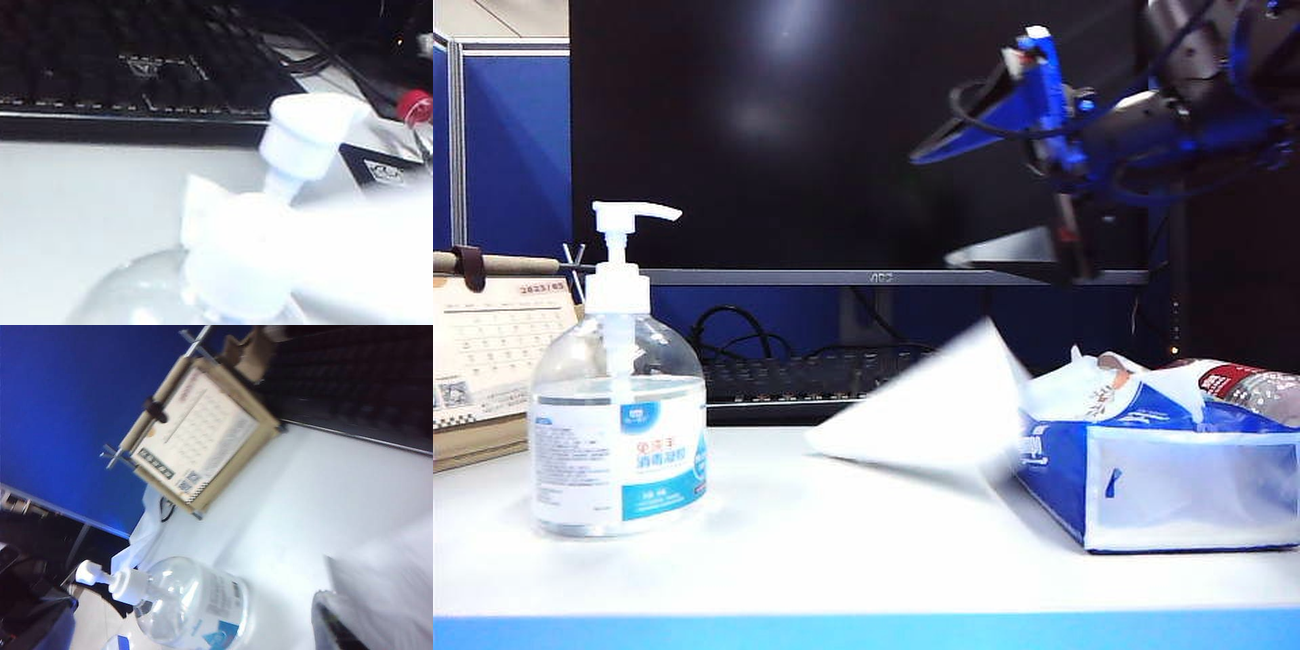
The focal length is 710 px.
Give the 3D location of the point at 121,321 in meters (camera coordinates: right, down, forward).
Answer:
(-0.026, 0.043, 0.192)

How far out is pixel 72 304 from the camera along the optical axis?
325 mm

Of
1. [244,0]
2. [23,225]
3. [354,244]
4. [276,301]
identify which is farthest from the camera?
[244,0]

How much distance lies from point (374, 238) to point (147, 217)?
162 mm

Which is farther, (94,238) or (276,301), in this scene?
(94,238)

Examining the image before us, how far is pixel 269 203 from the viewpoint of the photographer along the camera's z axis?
0.596ft

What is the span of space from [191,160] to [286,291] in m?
0.292

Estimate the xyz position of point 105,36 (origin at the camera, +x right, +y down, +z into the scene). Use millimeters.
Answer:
(-72, -82, 480)

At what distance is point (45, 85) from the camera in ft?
1.369

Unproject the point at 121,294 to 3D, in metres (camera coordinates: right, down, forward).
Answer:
(-0.027, 0.037, 0.198)

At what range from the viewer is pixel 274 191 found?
0.180m

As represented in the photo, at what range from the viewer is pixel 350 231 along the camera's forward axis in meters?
0.467

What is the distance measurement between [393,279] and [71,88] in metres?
0.226

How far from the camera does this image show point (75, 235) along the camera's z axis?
36.9 centimetres

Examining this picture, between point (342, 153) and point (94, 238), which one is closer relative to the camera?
point (94, 238)

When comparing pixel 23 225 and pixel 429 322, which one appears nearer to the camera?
pixel 23 225

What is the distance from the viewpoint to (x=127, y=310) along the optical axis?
7.60 inches

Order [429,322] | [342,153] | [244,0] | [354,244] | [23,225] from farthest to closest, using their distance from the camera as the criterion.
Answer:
[244,0] → [342,153] → [354,244] → [429,322] → [23,225]

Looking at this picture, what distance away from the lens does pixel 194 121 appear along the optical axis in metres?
0.469

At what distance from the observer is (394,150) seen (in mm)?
611

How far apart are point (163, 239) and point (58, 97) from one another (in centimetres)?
10.6
